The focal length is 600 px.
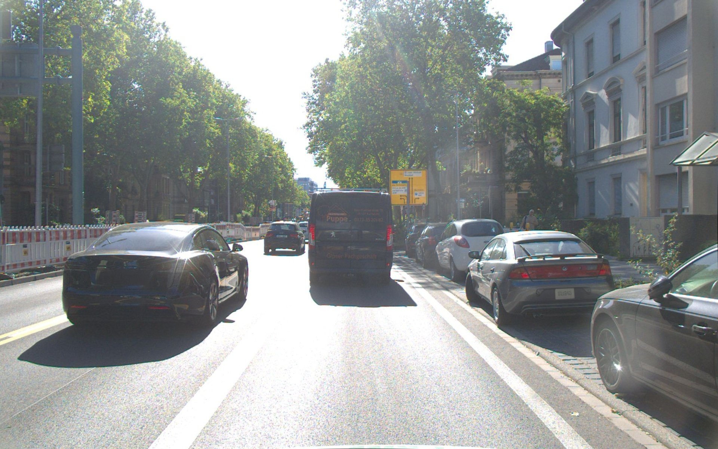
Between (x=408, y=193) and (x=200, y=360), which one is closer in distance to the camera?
(x=200, y=360)

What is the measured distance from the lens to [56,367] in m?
6.24

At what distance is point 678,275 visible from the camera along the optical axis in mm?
4634

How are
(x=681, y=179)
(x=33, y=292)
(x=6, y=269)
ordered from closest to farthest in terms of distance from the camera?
1. (x=33, y=292)
2. (x=6, y=269)
3. (x=681, y=179)

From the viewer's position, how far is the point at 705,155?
2064cm

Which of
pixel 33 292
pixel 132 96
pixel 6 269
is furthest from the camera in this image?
pixel 132 96

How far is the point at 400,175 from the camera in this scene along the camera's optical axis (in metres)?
54.4

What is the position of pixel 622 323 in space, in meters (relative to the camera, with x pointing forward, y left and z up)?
(5.42, -2.31, -0.88)

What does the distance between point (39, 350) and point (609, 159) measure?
29.7 m

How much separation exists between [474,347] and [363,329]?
1810mm

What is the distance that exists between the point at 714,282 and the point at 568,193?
109ft

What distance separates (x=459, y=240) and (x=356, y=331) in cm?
738

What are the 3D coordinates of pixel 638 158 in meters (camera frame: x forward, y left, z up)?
(28.29, -12.84, 2.79)

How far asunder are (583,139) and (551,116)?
2.38m

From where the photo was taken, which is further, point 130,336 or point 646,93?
point 646,93

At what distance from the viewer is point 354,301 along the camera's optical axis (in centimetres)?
1167

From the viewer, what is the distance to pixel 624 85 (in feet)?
97.2

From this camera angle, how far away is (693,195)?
874 inches

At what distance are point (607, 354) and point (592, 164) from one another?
29.7m

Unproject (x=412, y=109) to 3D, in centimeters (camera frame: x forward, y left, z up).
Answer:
(3624, -286, 638)

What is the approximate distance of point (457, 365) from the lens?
6.59m

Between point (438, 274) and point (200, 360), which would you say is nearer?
point (200, 360)

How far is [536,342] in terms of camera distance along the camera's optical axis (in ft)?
25.4
